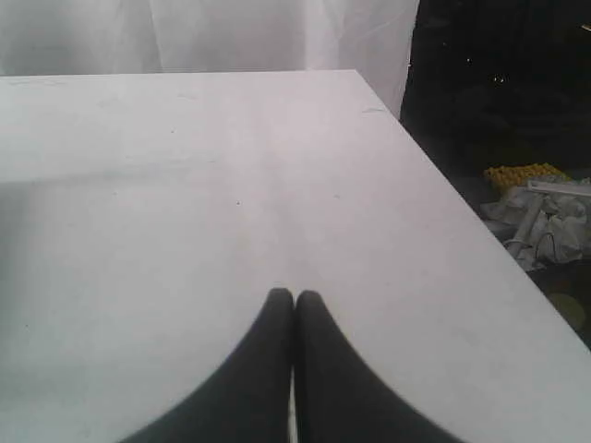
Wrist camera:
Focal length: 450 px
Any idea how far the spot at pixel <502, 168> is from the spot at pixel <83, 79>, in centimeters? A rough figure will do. approx. 239 cm
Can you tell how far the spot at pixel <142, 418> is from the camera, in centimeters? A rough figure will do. approx. 27 cm
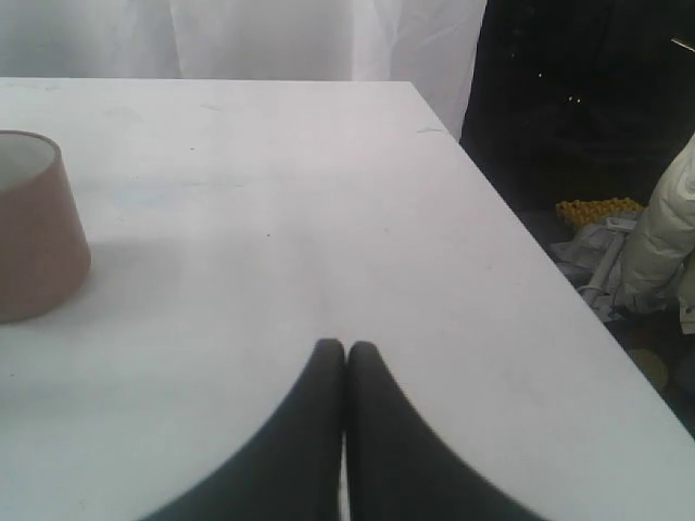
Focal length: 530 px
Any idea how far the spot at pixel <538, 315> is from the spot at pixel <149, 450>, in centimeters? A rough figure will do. approx. 27 cm
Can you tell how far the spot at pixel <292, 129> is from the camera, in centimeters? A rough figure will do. approx. 60 cm
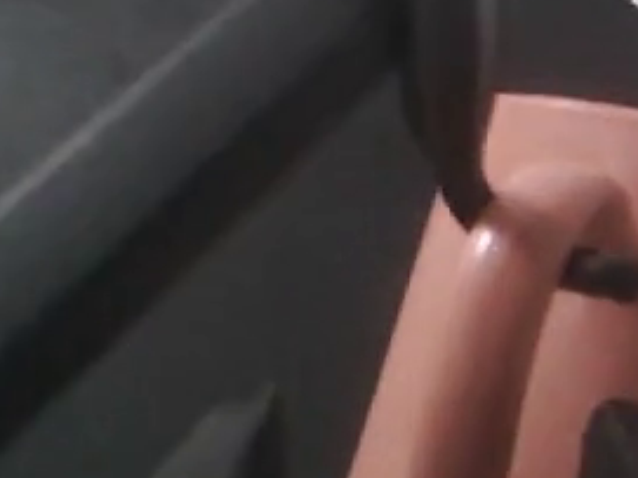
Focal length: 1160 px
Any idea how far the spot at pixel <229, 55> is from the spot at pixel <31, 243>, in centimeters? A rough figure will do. approx. 2 cm
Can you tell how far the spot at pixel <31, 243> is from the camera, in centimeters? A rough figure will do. approx. 8 cm
